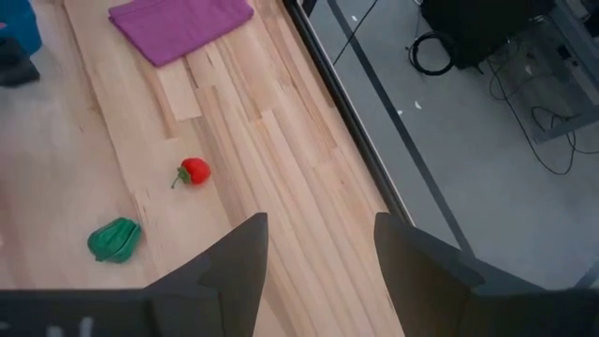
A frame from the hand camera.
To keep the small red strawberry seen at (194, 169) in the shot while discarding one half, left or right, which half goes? right
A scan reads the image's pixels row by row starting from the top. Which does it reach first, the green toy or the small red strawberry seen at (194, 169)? the small red strawberry
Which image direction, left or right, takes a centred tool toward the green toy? left
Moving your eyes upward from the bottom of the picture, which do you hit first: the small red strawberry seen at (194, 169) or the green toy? the green toy
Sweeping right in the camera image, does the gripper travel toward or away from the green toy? away from
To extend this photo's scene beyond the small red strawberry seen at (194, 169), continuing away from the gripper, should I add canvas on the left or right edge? left
